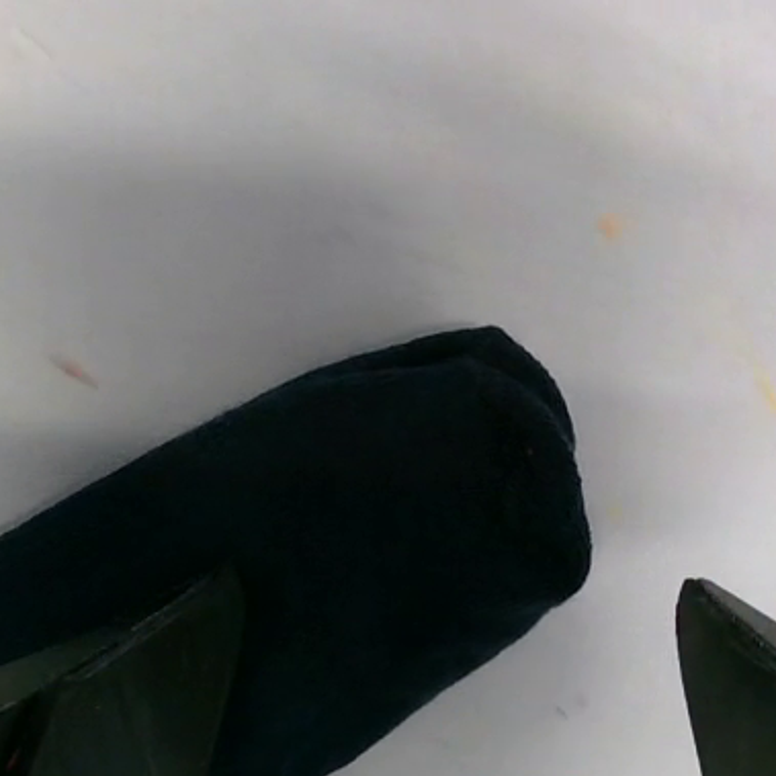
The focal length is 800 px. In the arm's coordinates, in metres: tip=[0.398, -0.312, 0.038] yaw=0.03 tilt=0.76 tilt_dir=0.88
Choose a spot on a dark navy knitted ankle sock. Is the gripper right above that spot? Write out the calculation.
Dark navy knitted ankle sock: at (390, 500)
Where the gripper would land: (431, 572)
Gap right in the image ~ -0.008 m
Gap up in the image ~ 0.015 m
Image right, in the arm's axes = (cos(yaw), sin(yaw)) = (cos(0.03), sin(0.03)) = (1.000, 0.030)
Image up, in the arm's axes = (-sin(yaw), cos(yaw)) = (-0.030, 1.000)
Move = gap right * image right + gap up * image up = -0.008 * (1.000, 0.030) + 0.015 * (-0.030, 1.000) = (-0.008, 0.015) m
Goal = tip + move = (0.398, -0.312) + (-0.008, 0.015) = (0.390, -0.297) m
Distance to move = sqrt((-0.008)**2 + 0.015**2) = 0.017 m
Lined up (within 0.02 m)? 0.017 < 0.02, so yes
